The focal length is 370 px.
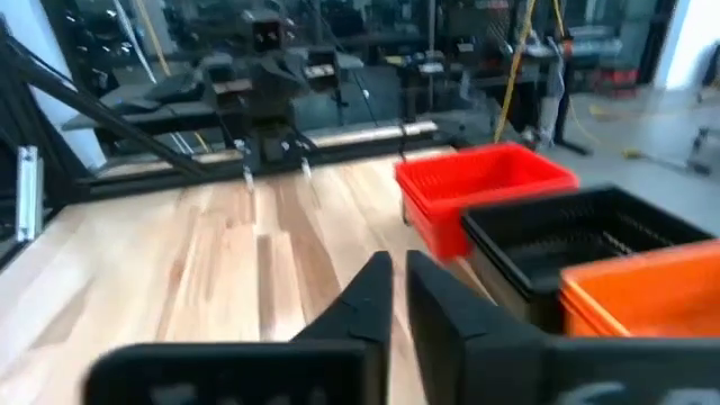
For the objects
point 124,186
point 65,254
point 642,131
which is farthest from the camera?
point 642,131

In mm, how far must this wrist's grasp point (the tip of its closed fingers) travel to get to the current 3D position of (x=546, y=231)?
270

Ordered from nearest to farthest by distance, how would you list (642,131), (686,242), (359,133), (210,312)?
(686,242), (210,312), (359,133), (642,131)

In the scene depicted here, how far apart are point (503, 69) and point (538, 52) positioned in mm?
377

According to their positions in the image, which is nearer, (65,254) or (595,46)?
(65,254)

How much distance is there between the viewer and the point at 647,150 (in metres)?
2.927

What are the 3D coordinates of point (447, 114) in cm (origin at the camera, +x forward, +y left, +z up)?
(343.8, -76.1, 84.0)

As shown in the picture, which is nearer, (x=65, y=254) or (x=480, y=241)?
(x=480, y=241)

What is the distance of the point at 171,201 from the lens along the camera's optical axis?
0.607 metres

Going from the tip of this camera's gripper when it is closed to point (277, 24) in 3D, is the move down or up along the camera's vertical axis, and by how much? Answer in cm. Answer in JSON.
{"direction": "up", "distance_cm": 26.1}

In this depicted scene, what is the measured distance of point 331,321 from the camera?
65 mm

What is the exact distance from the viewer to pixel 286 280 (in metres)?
0.411

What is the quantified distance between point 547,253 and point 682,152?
3.441 meters

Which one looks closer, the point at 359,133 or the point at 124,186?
the point at 124,186

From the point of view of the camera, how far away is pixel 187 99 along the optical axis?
40.55 inches

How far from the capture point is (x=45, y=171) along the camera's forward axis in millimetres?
576

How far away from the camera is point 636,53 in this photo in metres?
4.139

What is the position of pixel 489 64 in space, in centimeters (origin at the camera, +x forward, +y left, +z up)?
(228.9, -77.7, 87.3)

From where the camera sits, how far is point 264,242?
0.484 meters

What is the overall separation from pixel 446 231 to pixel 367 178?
1.090 feet

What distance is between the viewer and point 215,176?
0.668 metres

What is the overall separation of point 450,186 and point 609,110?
4.346m

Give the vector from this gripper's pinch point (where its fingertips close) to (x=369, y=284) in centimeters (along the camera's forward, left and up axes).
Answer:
(-2.8, 1.0, 0.1)

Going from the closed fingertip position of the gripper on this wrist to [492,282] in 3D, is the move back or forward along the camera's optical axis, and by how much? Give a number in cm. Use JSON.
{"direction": "forward", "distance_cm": 17.9}

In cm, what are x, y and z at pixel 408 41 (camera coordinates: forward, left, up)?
(346.2, -40.5, 154.4)

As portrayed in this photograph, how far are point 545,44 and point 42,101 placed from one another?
291.2 cm

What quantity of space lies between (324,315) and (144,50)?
379.5 cm
